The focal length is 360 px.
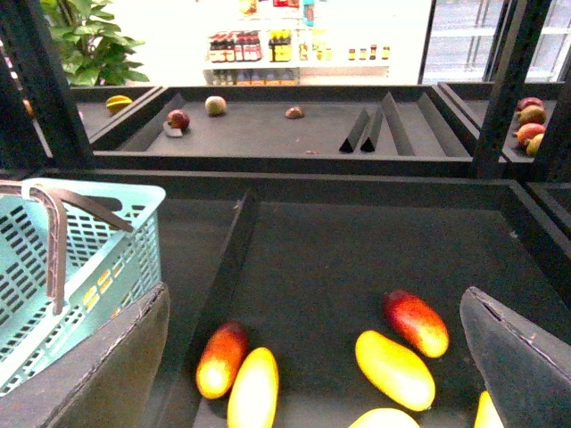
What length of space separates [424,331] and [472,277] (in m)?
0.23

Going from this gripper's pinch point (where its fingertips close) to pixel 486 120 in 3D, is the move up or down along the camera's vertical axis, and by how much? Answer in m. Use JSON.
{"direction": "up", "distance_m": 0.246}

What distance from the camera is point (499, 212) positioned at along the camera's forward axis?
0.84m

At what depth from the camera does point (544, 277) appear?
2.163ft

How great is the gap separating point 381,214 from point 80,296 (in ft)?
2.14

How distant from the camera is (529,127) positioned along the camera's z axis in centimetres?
109.2

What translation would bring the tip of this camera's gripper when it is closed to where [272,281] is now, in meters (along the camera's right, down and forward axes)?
(-0.033, 0.097, 0.574)

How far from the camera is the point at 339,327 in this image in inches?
22.80

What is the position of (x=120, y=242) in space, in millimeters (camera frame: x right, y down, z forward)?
(-220, 32, 472)

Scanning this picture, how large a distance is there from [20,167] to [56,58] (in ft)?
1.01

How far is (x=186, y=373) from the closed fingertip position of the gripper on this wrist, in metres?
0.44

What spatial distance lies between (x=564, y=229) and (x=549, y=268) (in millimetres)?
91

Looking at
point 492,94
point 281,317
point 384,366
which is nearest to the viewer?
point 384,366

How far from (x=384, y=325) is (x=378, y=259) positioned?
0.542 feet

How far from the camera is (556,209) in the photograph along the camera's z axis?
28.43 inches

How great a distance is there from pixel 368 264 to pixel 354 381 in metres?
0.26

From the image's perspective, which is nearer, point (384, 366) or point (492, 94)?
point (384, 366)

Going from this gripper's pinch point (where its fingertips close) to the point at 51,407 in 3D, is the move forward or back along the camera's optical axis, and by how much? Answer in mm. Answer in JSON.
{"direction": "back", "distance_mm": 42}

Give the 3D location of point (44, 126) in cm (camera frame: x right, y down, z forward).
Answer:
(-60.7, -23.2, 88.5)

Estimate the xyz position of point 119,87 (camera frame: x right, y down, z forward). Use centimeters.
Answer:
(-79.6, -62.4, 168.5)

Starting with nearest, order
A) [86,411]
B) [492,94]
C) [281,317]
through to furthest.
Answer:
[86,411] < [281,317] < [492,94]

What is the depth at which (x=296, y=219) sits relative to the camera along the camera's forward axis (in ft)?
2.77

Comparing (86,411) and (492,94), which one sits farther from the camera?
(492,94)

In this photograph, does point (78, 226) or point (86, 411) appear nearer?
point (86, 411)

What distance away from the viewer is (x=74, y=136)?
91.7cm

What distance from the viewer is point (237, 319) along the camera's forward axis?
0.60 m

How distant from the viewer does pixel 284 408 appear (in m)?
0.47
